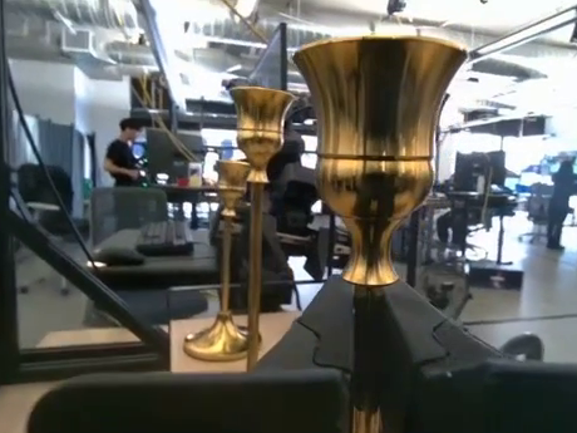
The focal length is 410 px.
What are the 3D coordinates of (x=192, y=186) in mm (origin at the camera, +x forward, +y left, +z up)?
(3713, 850, 268)

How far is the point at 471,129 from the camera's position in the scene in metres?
4.988

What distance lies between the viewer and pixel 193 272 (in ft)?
3.220

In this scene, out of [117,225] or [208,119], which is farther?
[208,119]

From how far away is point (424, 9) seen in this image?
163.82 inches

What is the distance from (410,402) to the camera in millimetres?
66

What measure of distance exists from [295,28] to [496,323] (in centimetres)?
344.4

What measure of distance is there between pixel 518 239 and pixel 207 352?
18.387 feet

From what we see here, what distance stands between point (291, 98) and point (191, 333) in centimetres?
26.1

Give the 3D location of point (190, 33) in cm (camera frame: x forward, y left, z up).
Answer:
(419.4, 98.9, 185.3)

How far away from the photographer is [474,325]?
3074 millimetres

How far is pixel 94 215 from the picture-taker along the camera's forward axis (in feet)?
7.498

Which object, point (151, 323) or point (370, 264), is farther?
point (151, 323)

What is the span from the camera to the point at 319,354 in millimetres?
62

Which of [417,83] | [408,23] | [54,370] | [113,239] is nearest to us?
[417,83]

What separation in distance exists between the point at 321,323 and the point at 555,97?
5900 mm

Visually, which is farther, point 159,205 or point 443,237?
point 443,237

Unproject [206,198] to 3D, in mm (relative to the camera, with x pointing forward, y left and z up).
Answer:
(3850, 755, 162)

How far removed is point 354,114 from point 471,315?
11.919 ft

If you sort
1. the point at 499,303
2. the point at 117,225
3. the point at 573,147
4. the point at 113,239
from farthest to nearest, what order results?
the point at 573,147, the point at 499,303, the point at 117,225, the point at 113,239

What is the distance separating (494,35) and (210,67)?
320.9cm

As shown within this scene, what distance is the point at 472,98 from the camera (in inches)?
194.98

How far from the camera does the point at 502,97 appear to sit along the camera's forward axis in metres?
4.883
